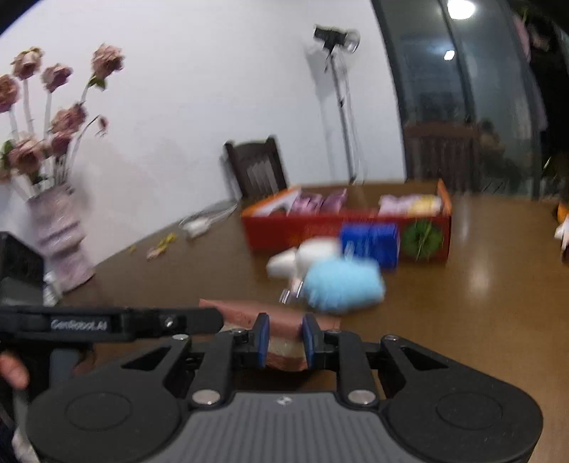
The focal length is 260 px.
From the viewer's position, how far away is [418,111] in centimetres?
163.9

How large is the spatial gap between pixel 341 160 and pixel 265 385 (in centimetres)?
206.1

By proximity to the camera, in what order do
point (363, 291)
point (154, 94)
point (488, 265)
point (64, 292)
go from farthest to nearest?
point (154, 94)
point (64, 292)
point (488, 265)
point (363, 291)

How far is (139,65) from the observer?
61.8 centimetres

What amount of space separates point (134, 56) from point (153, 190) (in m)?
0.50

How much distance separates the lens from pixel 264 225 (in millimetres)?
421

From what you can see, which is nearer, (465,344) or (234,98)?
(465,344)

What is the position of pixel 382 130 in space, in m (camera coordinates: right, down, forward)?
(0.732, -0.960, 1.748)

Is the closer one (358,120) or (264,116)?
(264,116)

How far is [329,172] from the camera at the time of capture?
2.09 m

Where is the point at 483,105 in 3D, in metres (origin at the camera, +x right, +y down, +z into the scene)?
(1.504, -1.155, 1.338)

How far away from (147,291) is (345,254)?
326 mm

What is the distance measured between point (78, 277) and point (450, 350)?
27.68 inches

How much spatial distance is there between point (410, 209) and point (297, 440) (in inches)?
15.35

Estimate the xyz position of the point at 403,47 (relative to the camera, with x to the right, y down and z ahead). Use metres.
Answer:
(0.912, -1.628, 1.420)

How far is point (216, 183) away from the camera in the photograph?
103.1cm

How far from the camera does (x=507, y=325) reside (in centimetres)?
18.5

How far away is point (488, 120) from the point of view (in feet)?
4.51

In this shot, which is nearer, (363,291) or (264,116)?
(363,291)

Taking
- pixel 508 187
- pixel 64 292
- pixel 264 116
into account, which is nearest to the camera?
pixel 64 292

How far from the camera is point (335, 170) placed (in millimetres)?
2064

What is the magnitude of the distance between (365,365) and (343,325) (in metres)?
0.19

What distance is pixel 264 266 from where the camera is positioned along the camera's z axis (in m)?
0.41
